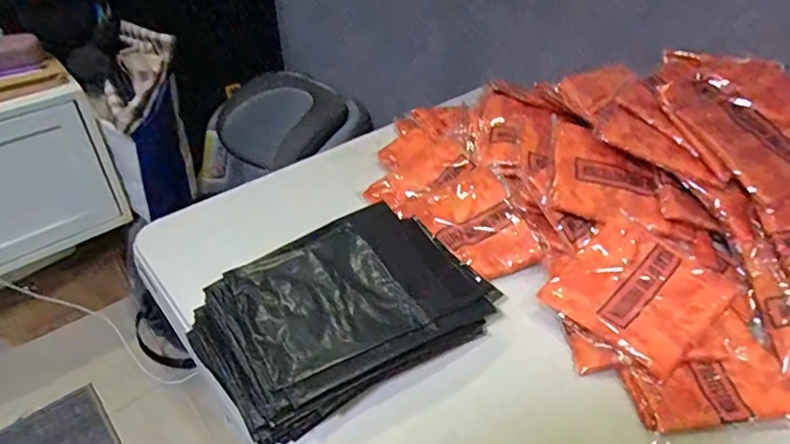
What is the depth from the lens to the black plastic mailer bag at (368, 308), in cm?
48.9
